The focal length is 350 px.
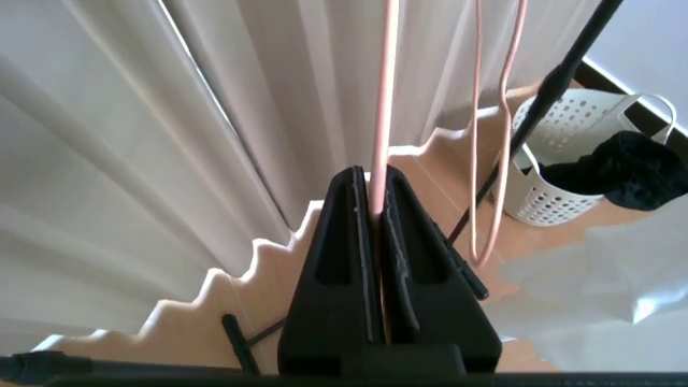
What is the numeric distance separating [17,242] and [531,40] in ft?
5.040

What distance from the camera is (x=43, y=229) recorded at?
691 millimetres

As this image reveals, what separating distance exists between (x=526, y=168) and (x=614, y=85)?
75.3 centimetres

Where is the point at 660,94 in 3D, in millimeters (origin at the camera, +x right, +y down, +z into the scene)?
(1179, -373, 1284)

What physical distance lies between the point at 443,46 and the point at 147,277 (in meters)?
1.062

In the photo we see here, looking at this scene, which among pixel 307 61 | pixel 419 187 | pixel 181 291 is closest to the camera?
pixel 307 61

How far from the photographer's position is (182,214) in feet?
2.750

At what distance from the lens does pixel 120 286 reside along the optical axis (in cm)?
101.4

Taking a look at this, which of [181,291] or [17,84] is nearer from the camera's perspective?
[17,84]

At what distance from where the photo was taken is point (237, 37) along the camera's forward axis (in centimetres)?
60.7

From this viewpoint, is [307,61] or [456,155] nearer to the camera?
[307,61]

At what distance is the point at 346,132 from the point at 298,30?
46.7 cm

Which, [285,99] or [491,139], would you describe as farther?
[491,139]

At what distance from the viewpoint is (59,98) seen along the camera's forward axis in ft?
1.654

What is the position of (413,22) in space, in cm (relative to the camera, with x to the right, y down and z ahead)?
(17.7, -42.9, 86.4)

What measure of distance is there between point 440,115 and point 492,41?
32.1 cm

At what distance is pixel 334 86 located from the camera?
0.897m

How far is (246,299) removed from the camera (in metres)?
1.189

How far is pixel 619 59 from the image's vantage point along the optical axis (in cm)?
134.7

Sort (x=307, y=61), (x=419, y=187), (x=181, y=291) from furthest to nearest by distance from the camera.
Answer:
(x=419, y=187)
(x=181, y=291)
(x=307, y=61)

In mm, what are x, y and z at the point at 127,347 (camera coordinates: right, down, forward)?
(-707, 505, 1141)

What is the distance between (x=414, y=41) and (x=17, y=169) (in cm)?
88.1

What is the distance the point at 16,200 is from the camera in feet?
1.968
